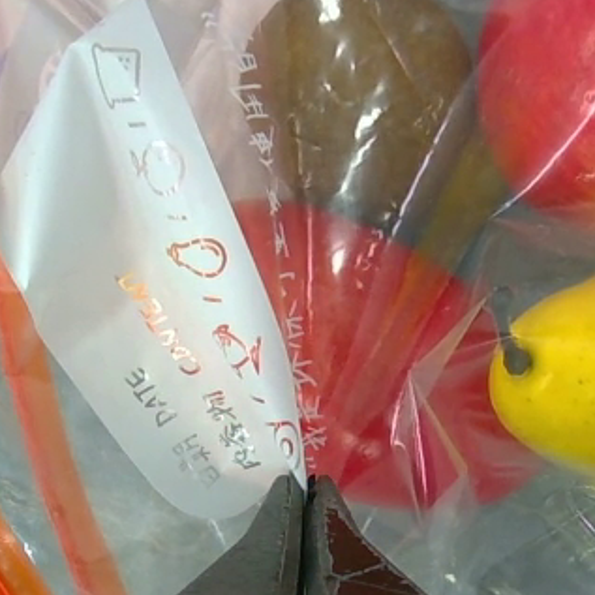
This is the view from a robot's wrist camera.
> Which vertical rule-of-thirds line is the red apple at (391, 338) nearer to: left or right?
Right
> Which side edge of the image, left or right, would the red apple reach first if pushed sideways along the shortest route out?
Right
